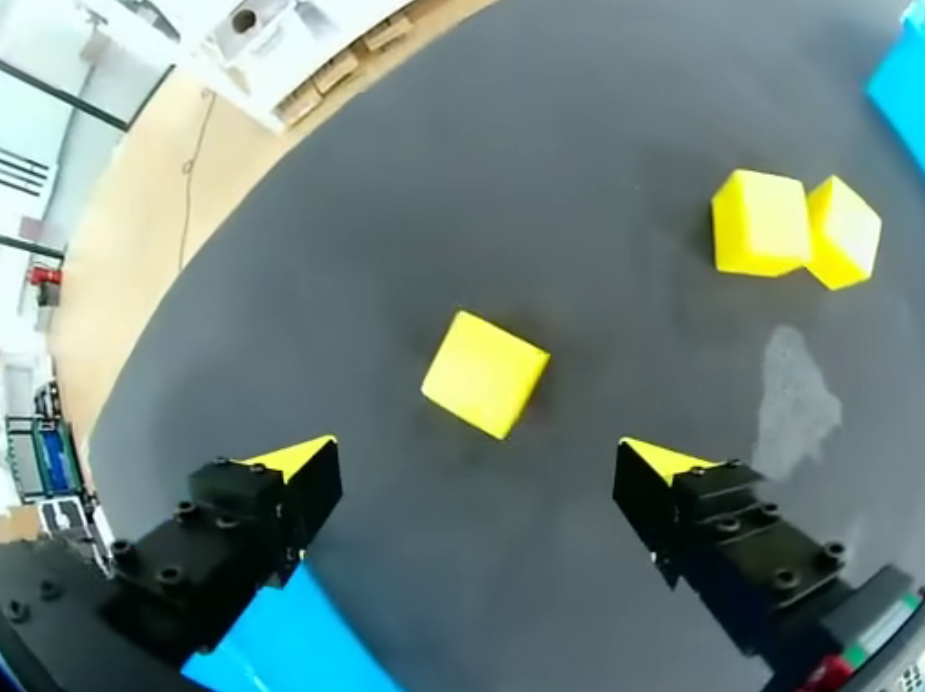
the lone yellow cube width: 32 mm
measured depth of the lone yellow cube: 117 mm
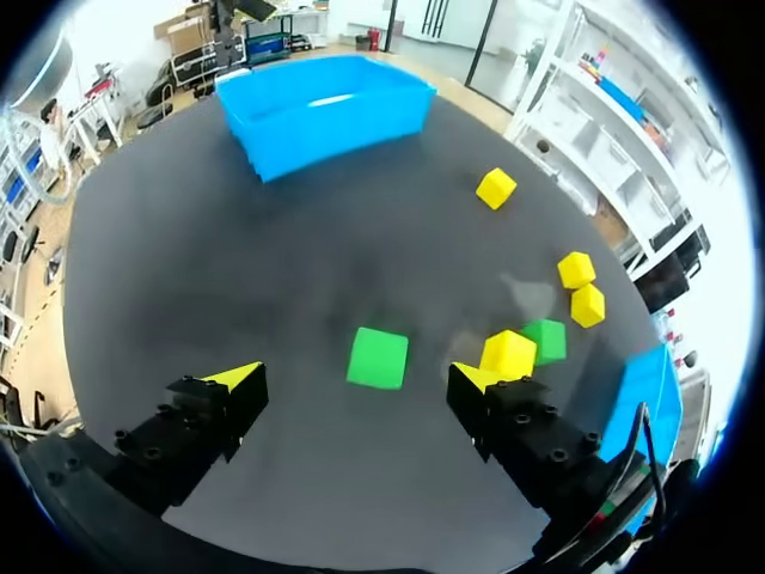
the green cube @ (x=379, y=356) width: 30 mm
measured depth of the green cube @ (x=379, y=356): 129 mm
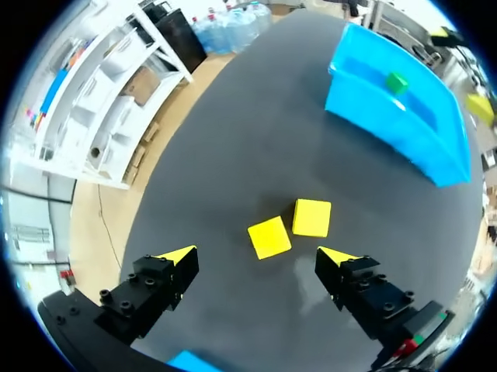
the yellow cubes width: 32 mm
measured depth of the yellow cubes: 136 mm
